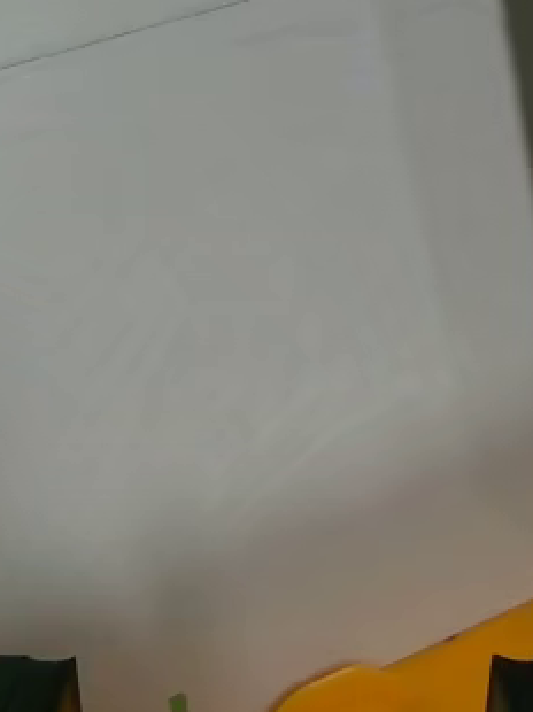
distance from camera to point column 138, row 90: 8.4 inches
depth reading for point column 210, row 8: 8.3 inches
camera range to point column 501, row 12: 9.2 inches
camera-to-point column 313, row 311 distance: 9.8 inches
